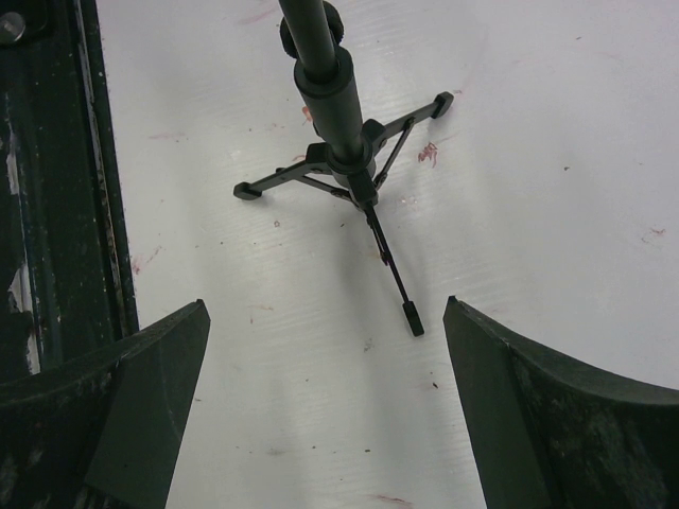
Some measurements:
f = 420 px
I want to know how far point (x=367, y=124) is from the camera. Around 7.9 inches.
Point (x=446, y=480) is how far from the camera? Around 10.2 inches.
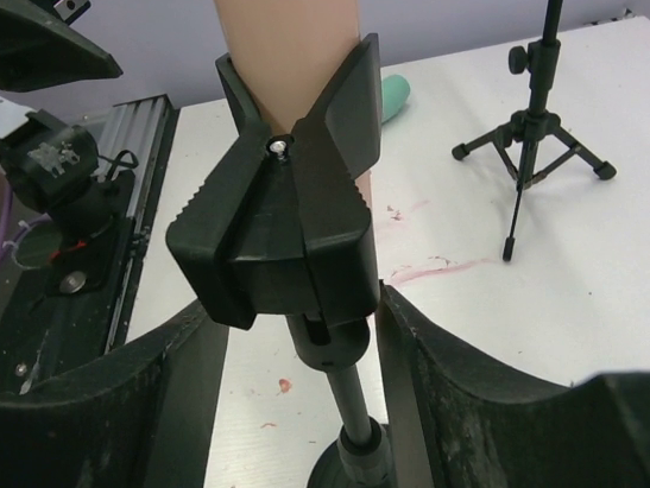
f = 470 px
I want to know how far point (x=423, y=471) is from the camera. Around 3.2 inches.
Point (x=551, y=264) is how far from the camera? Around 16.8 inches.
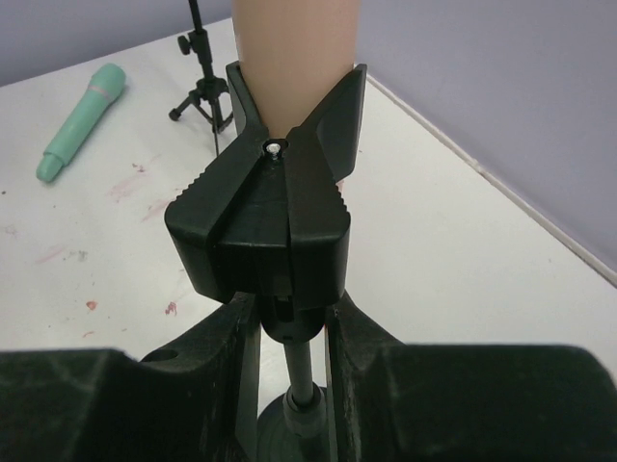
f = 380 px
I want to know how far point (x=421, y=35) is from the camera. Around 22.4 inches.
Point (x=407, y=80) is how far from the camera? Around 25.0 inches.
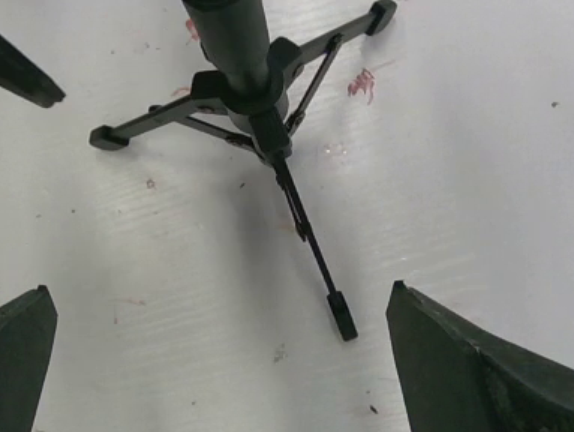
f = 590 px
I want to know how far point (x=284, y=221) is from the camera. Around 11.4 inches.
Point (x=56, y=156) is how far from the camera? Around 12.0 inches.
